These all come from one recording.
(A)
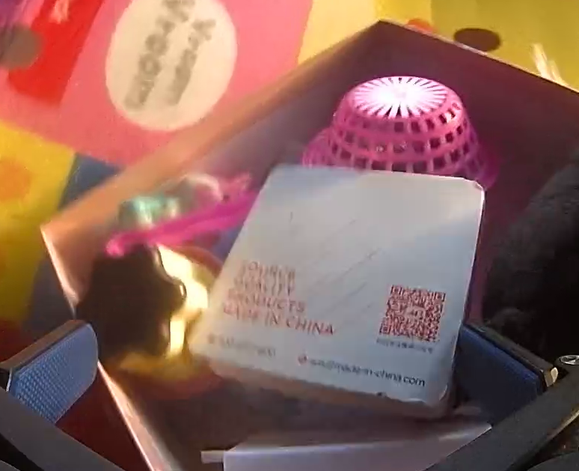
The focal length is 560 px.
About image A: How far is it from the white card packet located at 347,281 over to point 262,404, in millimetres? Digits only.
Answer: 45
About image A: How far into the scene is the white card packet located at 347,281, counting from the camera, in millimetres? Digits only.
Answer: 170
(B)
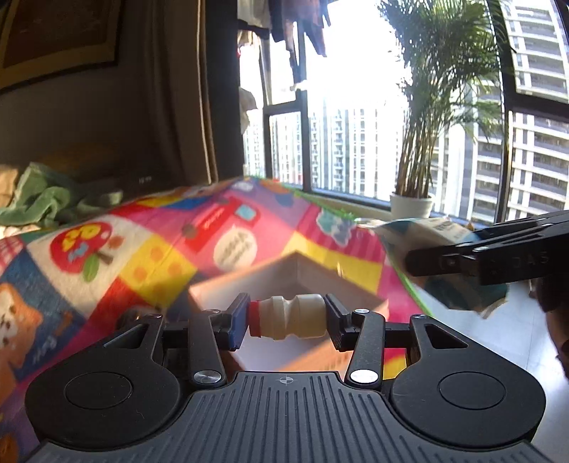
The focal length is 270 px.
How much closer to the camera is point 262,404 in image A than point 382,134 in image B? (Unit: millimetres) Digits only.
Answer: 1945
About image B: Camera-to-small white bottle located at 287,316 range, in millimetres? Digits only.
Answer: 117
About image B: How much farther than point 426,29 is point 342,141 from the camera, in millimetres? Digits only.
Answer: 1352
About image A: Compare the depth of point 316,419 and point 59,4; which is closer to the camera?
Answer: point 316,419
